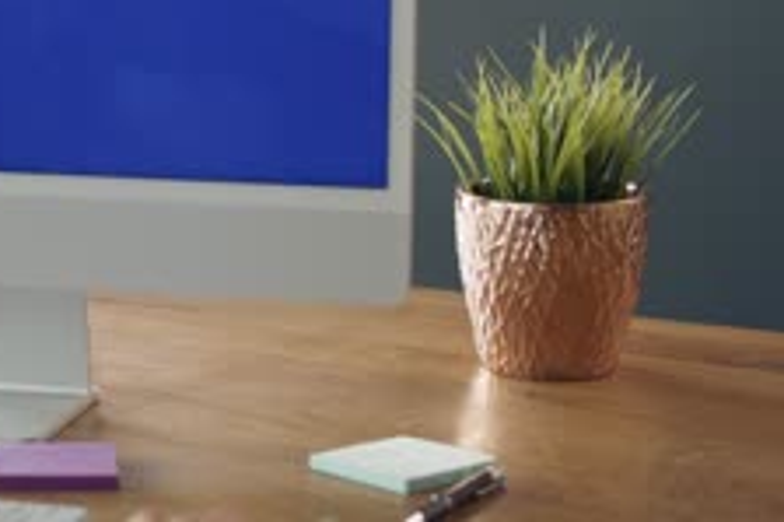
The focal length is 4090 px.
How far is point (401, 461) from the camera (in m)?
2.327
